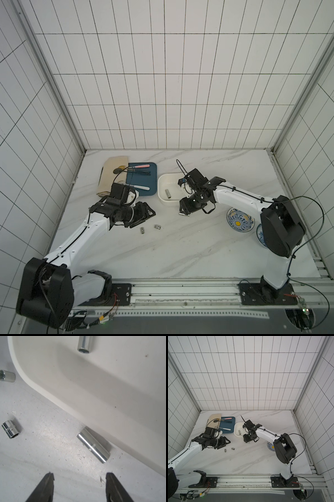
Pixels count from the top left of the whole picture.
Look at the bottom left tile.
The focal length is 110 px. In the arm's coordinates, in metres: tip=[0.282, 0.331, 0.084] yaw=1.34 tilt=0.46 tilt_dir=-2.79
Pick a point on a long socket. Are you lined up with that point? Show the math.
Long socket: at (94, 444)
Spot straight below the gripper: (93, 450)
Offset right in the image ~ 0.000 m
Offset up in the image ~ 0.007 m
Image right, in the arm's axes = (cos(yaw), sin(yaw)) = (cos(1.34), sin(1.34)) = (0.229, 0.973)
Image up, in the arm's axes = (-sin(yaw), cos(yaw)) = (-0.973, 0.229)
Move = offset right * image right + offset up * image up = 0.000 * (0.229, 0.973) + 0.007 * (-0.973, 0.229) = (-0.007, 0.002) m
Goal = tip + move = (0.282, 0.331) + (-0.007, 0.002) = (0.275, 0.333) m
Length of the move = sqrt((-0.007)**2 + 0.002**2) = 0.007 m
Lined up (within 0.02 m)? 0.007 < 0.02, so yes
